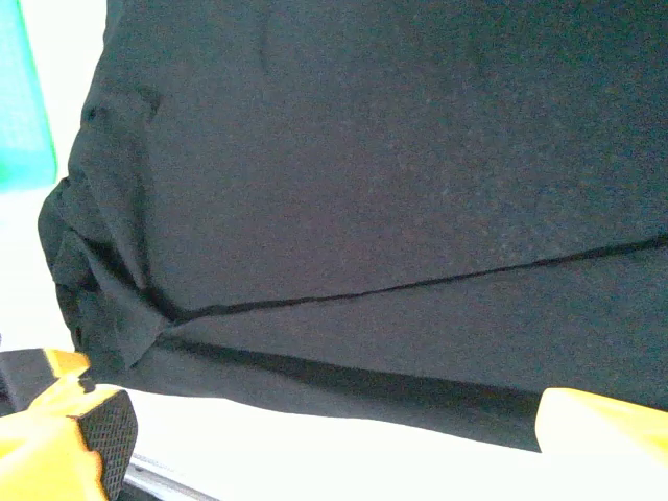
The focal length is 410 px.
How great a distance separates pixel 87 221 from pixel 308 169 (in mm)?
361

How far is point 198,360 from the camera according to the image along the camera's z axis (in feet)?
1.292

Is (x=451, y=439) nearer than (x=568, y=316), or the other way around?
(x=568, y=316)

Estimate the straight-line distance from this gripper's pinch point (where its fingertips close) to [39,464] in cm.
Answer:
5.6

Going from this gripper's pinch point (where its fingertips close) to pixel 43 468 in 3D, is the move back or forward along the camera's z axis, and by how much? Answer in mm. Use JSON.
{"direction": "back", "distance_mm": 27}

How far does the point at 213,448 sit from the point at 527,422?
298 millimetres

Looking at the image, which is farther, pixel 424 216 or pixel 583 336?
pixel 424 216

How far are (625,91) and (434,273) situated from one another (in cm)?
12.8

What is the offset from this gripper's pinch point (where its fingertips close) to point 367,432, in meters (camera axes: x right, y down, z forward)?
(0.023, 0.089, 0.192)

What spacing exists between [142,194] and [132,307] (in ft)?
0.424

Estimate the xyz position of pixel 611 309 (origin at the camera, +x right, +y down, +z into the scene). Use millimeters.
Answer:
(133, 26, 195)

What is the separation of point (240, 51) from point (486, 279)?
25.7cm

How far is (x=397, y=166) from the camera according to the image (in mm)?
255

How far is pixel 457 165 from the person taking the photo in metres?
0.233

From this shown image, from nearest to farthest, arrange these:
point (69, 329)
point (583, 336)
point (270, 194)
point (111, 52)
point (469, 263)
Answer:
1. point (583, 336)
2. point (469, 263)
3. point (270, 194)
4. point (111, 52)
5. point (69, 329)

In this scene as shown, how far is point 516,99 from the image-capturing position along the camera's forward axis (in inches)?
8.34

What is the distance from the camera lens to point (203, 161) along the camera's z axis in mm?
366

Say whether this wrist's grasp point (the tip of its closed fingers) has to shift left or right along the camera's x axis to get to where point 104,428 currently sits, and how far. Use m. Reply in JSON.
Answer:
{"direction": "left", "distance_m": 0.047}

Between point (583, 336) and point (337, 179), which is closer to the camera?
point (583, 336)

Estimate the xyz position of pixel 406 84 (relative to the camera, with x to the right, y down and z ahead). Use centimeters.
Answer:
(4.4, -10.3, 24.7)

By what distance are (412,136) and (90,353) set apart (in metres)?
0.510

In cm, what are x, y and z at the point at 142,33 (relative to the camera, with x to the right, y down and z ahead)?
(-19.1, -22.0, 40.4)

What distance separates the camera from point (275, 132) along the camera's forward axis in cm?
31.2

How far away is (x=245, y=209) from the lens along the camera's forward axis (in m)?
0.339

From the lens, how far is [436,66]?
0.235 metres

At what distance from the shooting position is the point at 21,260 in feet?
2.168

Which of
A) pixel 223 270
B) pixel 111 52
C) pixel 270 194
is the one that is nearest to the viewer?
pixel 270 194
